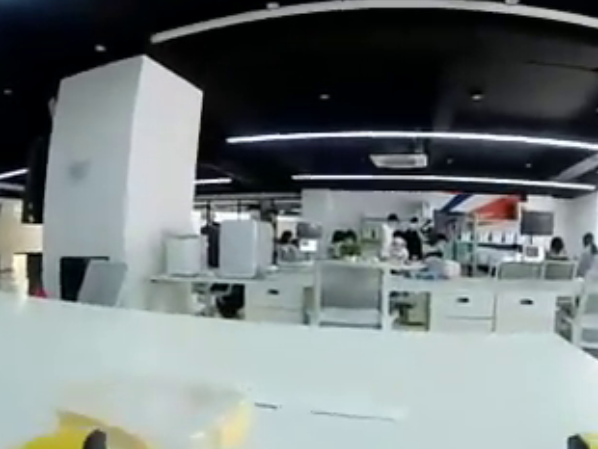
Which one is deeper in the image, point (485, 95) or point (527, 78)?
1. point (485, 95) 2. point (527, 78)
1

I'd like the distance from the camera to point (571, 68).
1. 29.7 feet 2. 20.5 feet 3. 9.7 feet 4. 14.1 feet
3

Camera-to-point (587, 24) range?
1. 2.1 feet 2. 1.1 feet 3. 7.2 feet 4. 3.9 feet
3

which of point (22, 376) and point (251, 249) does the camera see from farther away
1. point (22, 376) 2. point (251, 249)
2

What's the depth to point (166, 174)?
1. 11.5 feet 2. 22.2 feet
1

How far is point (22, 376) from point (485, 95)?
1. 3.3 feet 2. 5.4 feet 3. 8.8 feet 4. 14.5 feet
4

